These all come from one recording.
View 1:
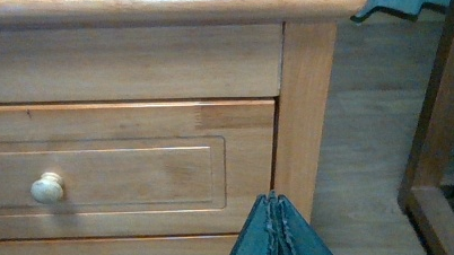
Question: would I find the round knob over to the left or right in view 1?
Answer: Left

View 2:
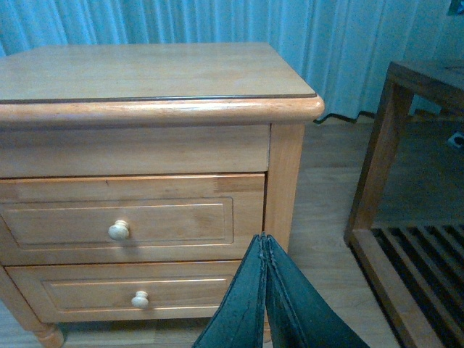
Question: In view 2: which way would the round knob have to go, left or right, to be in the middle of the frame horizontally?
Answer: Right

